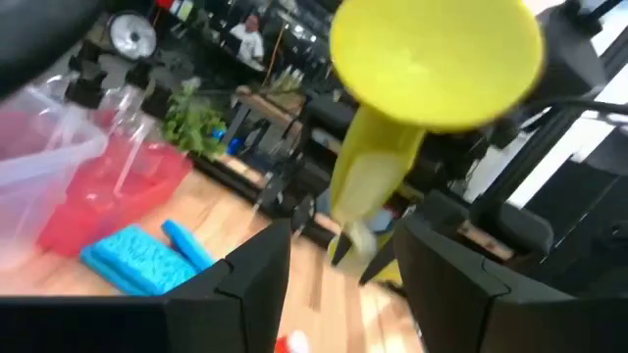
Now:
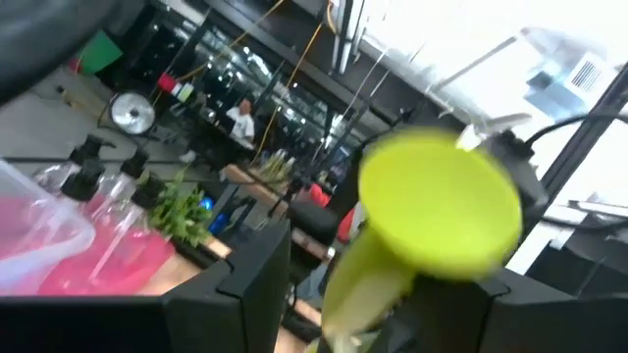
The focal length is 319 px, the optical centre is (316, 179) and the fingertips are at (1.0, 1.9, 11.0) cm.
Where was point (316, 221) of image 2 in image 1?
[338, 114]
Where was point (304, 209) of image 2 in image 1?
[324, 103]
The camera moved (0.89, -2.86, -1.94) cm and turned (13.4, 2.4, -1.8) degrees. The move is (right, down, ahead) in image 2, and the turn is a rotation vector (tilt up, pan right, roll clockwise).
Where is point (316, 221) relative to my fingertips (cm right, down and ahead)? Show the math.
Match in image 1: (338, 114)
Lens distortion: small
Corrected for the turn = (338, 114) rotated by (-13.4, -2.4, 1.8) degrees = (325, 190)
Disparity in y = 190 − 221 = -31 px
Pixels from centre = 190 − 179 = 11 px
Depth = (focal length × move down − pixels from centre × move ahead) / disparity = (319 × (-2.86) − 11 × (-1.94)) / (-31) = (-912.34 − (-21.34)) / (-31) = -891 / (-31) = 28.7 cm
Right of the camera = (x − centre x) × depth / focal length = (316 − 316) × 28.7 / 319 = 0.0 cm
Down from the camera = (y − centre y) × depth / focal length = (221 − 179) × 28.7 / 319 = 3.8 cm
Offset = (right, down, depth) − fingertips = (0.0, 3.8, 28.7) − (1.0, 1.9, 11.0) = (-1.0, 1.9, 17.7) cm
Would closing now pinch that exact spot? no
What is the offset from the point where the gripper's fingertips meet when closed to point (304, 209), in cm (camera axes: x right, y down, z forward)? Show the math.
Match in image 1: (324, 103)
Lens distortion: small
Corrected for the turn = (324, 103) rotated by (-13.4, -2.4, 1.8) degrees = (312, 179)
Disparity in y = 179 − 209 = -30 px
Pixels from centre = 179 − 179 = 0 px
Depth = (focal length × move down − pixels from centre × move ahead) / disparity = (319 × (-2.86) − 0 × (-1.94)) / (-30) = (-912.34 − 0) / (-30) = -912.34 / (-30) = 30.4 cm
Right of the camera = (x − centre x) × depth / focal length = (304 − 316) × 30.4 / 319 = -1.1 cm
Down from the camera = (y − centre y) × depth / focal length = (209 − 179) × 30.4 / 319 = 2.9 cm
Offset = (right, down, depth) − fingertips = (-1.1, 2.9, 30.4) − (1.0, 1.9, 11.0) = (-2.1, 1.0, 19.4) cm
Would closing now pinch that exact spot? no
